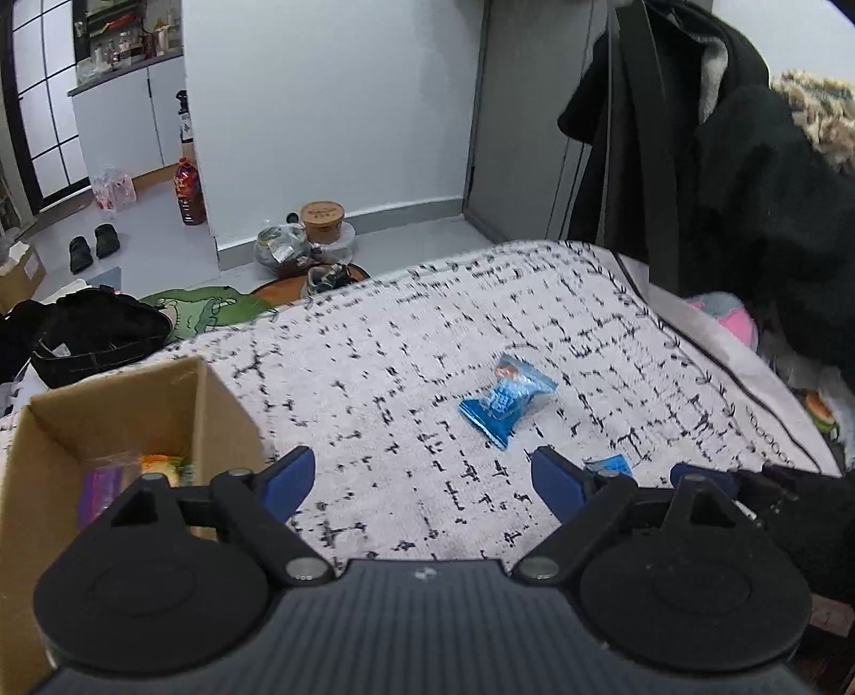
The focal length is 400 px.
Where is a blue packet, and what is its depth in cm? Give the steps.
Location: (494, 414)
Endpoints: (479, 429), (533, 367)
Size in the image = √((533 - 479)² + (429 - 367)²) = 82 px
Physical size ≈ 5.9 cm
Distance from the camera = focal length · physical size / size in the image = 400 · 5.9 / 82 = 28.8 cm
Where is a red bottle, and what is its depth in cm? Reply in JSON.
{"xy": [188, 186], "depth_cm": 127.3}
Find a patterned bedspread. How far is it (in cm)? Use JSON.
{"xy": [363, 375], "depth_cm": 30.8}
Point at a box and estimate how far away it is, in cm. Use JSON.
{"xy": [176, 406], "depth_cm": 20.4}
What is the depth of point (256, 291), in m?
1.122
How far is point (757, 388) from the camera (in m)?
0.283
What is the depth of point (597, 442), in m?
0.270
